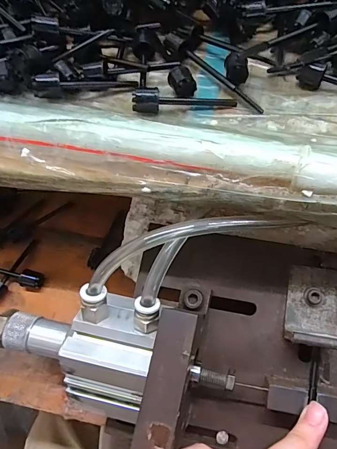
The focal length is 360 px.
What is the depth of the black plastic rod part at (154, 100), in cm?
22.4
